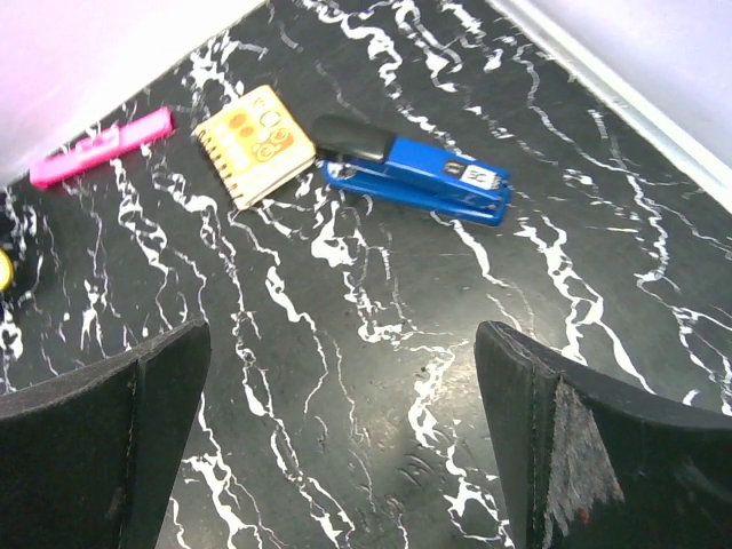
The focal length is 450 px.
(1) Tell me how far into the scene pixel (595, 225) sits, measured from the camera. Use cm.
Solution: 31.0
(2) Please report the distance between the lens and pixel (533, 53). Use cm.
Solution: 36.6
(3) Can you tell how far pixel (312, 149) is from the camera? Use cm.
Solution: 38.1
